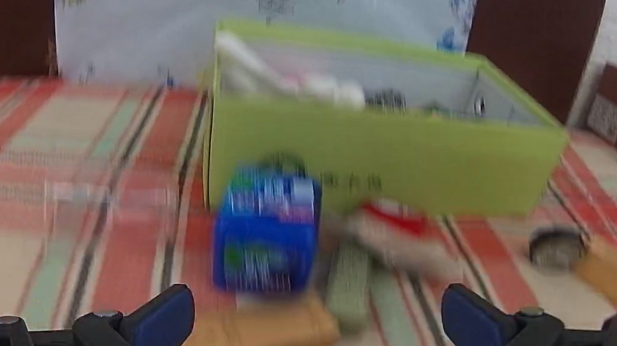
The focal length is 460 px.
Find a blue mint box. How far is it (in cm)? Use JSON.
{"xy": [267, 224], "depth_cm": 22.7}
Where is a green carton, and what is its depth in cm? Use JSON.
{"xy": [437, 164], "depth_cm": 31.4}
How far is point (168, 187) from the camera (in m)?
0.316
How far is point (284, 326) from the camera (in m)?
0.206
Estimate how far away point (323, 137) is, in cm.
28.4
